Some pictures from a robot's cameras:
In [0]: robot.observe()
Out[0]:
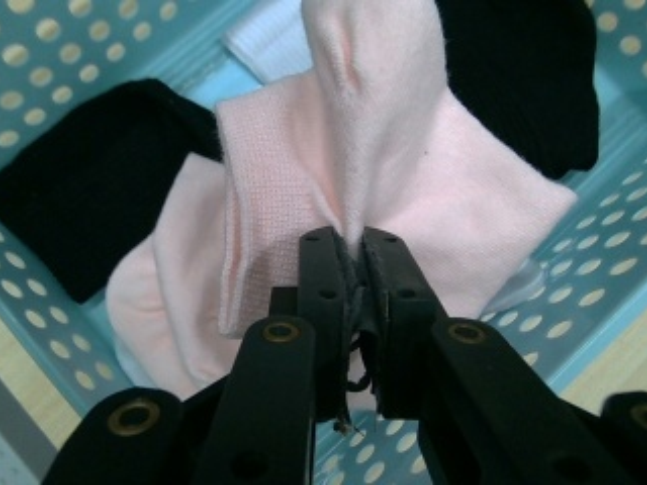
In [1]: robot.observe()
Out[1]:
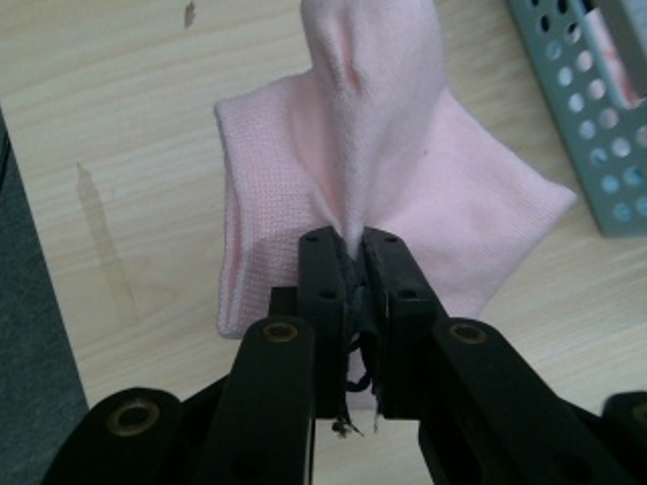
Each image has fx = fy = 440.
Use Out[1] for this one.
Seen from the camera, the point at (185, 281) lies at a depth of 8.9 inches.
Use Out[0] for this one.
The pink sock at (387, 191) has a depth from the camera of 4.9 inches.
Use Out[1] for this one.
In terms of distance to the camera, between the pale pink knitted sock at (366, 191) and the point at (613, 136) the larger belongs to the point at (613, 136).
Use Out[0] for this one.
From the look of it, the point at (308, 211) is 4.8 inches from the camera.
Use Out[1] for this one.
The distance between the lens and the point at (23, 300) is 32.2 inches.
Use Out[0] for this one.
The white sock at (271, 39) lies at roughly 8.3 inches from the camera.
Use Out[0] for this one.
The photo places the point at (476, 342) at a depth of 2.8 inches.
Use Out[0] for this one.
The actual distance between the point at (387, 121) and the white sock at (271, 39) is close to 5.2 inches.
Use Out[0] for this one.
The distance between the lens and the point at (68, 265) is 7.5 inches.
